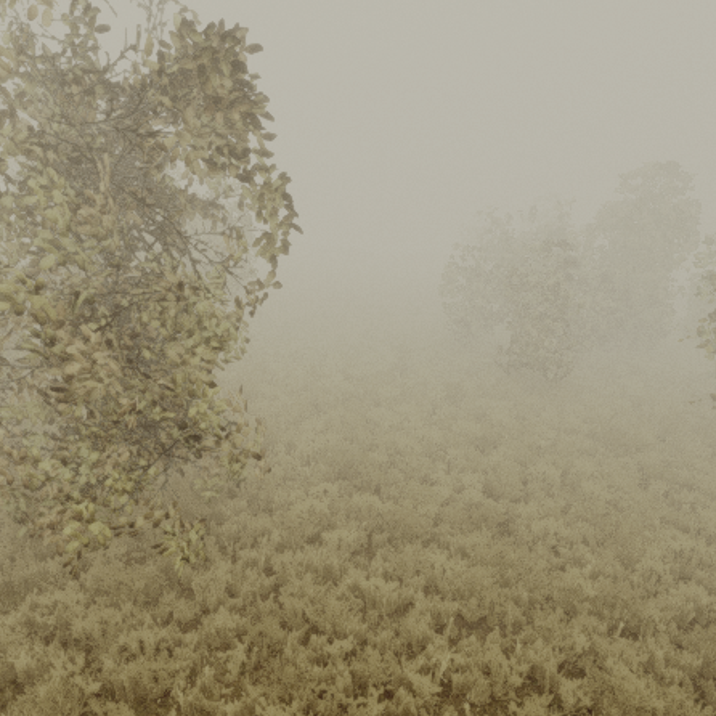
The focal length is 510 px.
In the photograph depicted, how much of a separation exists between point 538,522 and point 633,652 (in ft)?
8.79

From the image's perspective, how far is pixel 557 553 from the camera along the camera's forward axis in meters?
8.63

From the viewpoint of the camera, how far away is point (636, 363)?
68.1 feet

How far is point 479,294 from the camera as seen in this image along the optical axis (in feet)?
67.4

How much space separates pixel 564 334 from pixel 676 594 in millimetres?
10337

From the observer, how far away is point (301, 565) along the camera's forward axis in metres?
7.23

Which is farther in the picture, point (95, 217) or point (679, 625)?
point (679, 625)

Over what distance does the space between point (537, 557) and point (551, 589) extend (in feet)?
2.53

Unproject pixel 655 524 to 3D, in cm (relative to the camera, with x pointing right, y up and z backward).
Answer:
(526, -300, -927)

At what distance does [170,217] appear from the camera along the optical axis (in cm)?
536

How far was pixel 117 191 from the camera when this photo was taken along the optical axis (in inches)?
244

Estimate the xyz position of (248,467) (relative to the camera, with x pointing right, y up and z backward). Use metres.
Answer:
(-2.09, -2.10, -9.37)

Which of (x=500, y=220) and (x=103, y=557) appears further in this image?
(x=500, y=220)

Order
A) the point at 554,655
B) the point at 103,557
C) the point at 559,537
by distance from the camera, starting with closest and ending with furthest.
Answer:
the point at 554,655, the point at 103,557, the point at 559,537

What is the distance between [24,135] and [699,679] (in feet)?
32.1

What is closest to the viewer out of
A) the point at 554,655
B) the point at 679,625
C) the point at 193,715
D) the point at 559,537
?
the point at 193,715

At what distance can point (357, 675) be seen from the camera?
549 cm

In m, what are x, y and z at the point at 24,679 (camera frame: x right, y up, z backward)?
(-3.62, -3.50, -4.94)

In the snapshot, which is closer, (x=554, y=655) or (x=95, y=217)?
(x=95, y=217)

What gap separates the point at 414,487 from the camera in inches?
361

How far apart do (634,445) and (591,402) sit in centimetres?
256

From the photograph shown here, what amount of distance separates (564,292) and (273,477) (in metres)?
10.7
